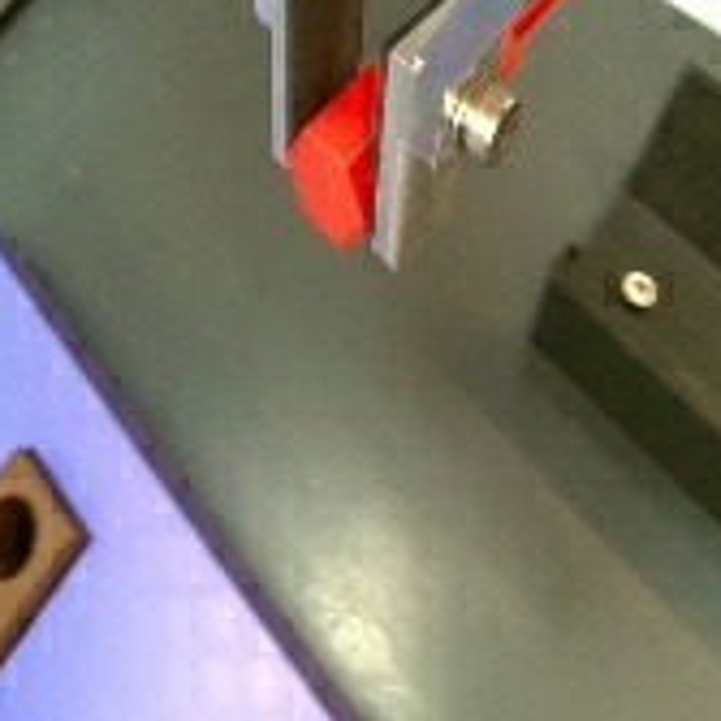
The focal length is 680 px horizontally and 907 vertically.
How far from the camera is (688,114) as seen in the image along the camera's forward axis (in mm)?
243

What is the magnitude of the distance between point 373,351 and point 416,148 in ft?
0.47

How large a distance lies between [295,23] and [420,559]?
15.5cm

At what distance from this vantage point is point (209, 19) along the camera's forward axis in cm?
31.2

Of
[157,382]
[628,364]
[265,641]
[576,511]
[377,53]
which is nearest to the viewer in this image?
[265,641]

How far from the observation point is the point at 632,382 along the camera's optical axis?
0.22 m

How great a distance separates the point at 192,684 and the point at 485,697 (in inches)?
3.93

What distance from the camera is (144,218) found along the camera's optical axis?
29.0 centimetres

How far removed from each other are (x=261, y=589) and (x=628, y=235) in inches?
6.58

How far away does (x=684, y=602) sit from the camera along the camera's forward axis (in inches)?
9.23

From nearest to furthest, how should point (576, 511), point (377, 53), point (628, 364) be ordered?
point (628, 364), point (576, 511), point (377, 53)

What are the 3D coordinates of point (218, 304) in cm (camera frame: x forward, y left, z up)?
(27.7, 5.9, 1.7)

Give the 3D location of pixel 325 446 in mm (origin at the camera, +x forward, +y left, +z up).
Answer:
(258, 13, -24)

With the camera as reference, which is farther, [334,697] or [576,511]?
[576,511]

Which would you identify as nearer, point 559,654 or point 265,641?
point 265,641

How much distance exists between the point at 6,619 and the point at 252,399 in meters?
0.11

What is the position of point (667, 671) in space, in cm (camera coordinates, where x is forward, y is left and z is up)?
(23.0, -9.9, -7.6)

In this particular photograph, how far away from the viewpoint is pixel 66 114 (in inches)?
12.11

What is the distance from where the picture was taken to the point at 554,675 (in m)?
0.23

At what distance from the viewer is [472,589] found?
0.24 m

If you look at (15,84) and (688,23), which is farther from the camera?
(15,84)

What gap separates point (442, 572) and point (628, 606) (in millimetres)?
62

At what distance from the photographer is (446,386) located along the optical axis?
259 mm
